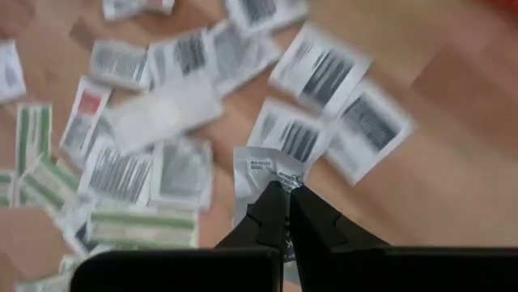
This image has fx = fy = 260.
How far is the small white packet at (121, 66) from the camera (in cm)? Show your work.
Real size ≈ 3.6 cm
Edges: (117, 86), (126, 43)
Size in pixels = √((126 − 117)² + (86 − 43)²) = 44 px
Distance = focal length × real size ÷ size in pixels = 260 × 3.6 ÷ 44 = 21.3 cm
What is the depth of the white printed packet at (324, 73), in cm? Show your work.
Real size ≈ 5.6 cm
Edges: (286, 50), (352, 90)
Size in pixels = √((352 − 286)² + (90 − 50)²) = 77 px
Distance = focal length × real size ÷ size in pixels = 260 × 5.6 ÷ 77 = 18.9 cm
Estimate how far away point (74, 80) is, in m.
0.220
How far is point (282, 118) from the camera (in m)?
0.193
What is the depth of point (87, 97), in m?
0.217
